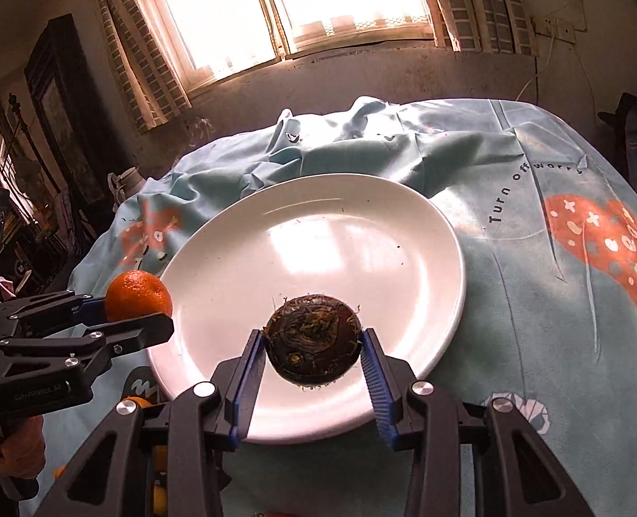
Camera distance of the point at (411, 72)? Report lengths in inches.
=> 29.9 inches
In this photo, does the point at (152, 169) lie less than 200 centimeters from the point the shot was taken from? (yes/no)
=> yes
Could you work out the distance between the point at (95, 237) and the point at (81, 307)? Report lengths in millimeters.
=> 2080 millimeters
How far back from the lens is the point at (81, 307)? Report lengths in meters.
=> 0.132 meters
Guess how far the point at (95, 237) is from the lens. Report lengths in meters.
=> 1.562 meters
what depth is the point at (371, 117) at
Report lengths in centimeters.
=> 44.4 centimeters
